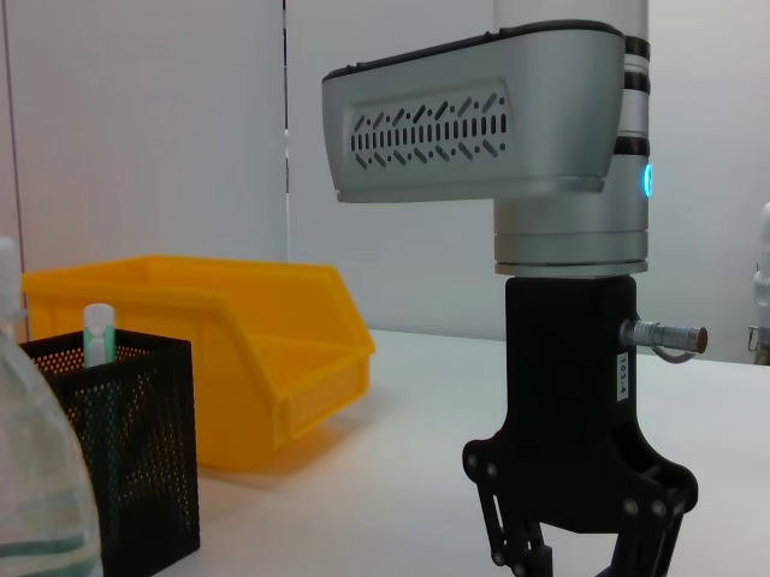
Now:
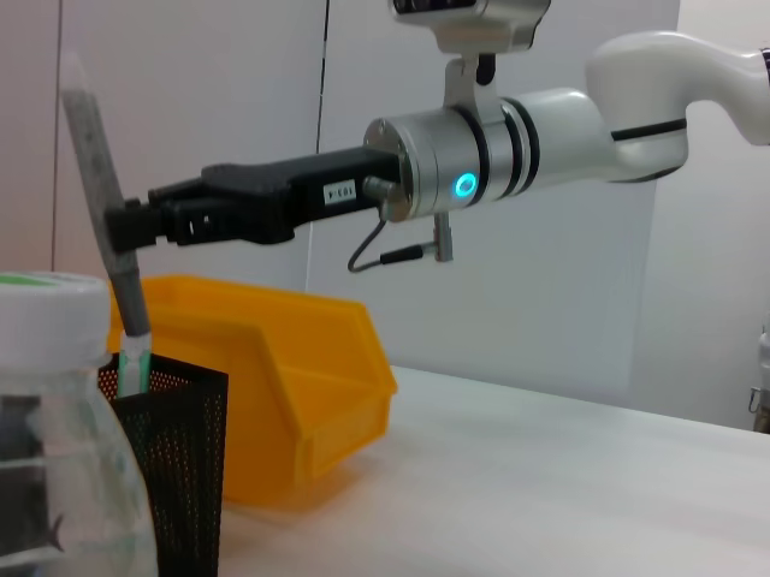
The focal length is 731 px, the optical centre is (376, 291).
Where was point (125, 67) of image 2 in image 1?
[77, 51]
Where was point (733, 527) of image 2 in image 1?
[712, 454]
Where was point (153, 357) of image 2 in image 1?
[117, 332]
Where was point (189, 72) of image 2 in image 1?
[144, 51]
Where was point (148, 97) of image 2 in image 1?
[103, 79]
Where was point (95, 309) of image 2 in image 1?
[1, 268]
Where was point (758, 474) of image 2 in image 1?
[740, 403]
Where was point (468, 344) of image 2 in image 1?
[452, 302]
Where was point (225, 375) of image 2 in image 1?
[187, 343]
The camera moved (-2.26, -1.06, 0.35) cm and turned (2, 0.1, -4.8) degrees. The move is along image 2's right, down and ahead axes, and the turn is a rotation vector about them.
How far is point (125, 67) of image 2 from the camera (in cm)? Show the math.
Match in image 1: (77, 51)
Lens distortion: small
Corrected for the turn = (77, 51) rotated by (-2, -0.1, 4.8) degrees = (99, 55)
Shift in x = 99 − 125 = -26 px
Pixels from centre = 99 − 376 = -277 px
Depth = (focal length × move right − pixels from centre × move ahead) ÷ shift = (731 × (-2.26) − (-277) × 0.35) ÷ (-26) = (-1652.06 − (-96.95)) ÷ (-26) = -1555.11 ÷ (-26) = 59.8 cm
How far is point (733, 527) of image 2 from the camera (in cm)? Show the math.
Match in image 1: (712, 454)
Lens distortion: small
Corrected for the turn = (712, 454) rotated by (-2, -0.1, 4.8) degrees = (698, 509)
Shift in x = 698 − 733 = -35 px
Pixels from centre = 698 − 376 = 322 px
Depth = (focal length × move right − pixels from centre × move ahead) ÷ shift = (731 × (-2.26) − 322 × 0.35) ÷ (-35) = (-1652.06 − 112.7) ÷ (-35) = -1764.76 ÷ (-35) = 50.4 cm
